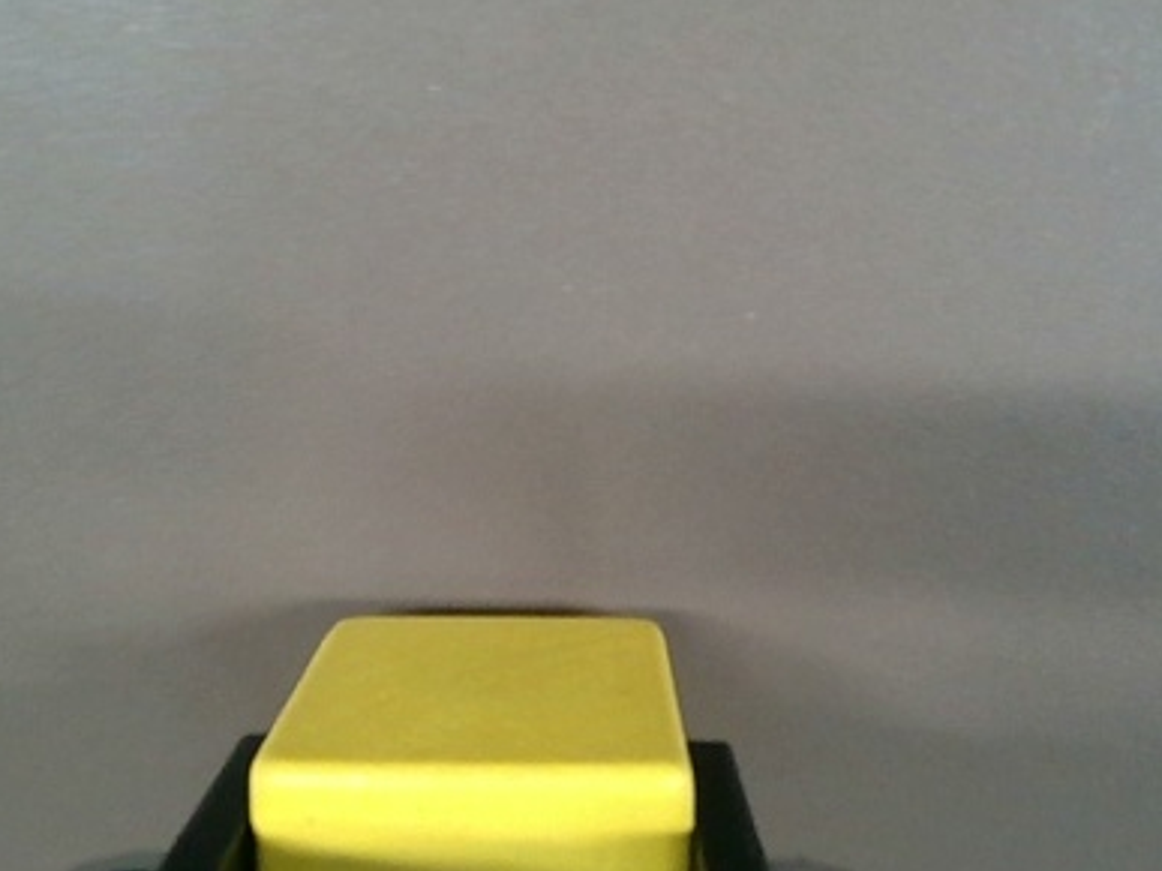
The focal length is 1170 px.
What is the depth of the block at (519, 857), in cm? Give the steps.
Physical size ≈ 4.9 cm
Endpoints: (259, 857), (692, 857)
Size in the image = 692 − 259 = 433 px
Distance = focal length × physical size / size in the image = 1170 × 4.9 / 433 = 13.2 cm
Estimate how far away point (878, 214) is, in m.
0.181
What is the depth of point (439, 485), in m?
0.186
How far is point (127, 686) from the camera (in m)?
0.190
